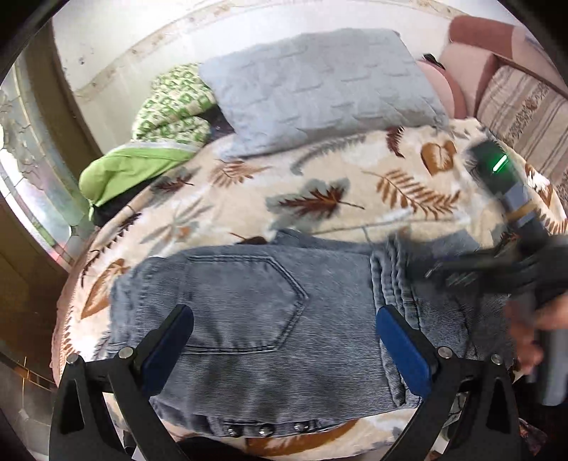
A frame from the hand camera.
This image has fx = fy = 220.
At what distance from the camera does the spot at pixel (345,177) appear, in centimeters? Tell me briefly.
Roughly 37.5 cm from the viewpoint.
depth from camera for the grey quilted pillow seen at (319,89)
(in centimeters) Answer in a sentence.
The grey quilted pillow seen at (319,89) sits about 43.1 cm away.
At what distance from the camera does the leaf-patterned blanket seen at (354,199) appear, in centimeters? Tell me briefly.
33.1 cm.
